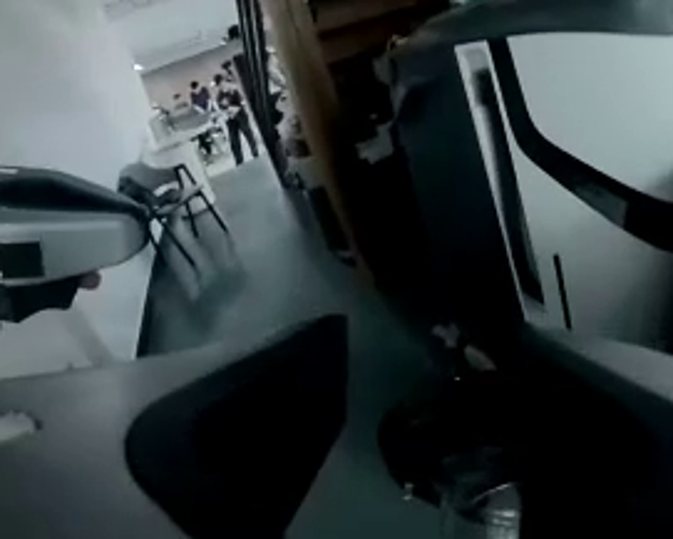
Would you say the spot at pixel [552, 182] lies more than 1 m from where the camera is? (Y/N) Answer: N.
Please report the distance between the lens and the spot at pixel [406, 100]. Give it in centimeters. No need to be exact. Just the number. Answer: 71
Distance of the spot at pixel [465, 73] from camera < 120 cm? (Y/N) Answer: Y.
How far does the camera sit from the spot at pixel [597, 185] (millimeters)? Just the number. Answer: 500
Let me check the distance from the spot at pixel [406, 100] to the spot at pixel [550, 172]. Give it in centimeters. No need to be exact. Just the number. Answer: 34
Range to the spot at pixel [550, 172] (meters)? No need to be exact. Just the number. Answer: 0.55
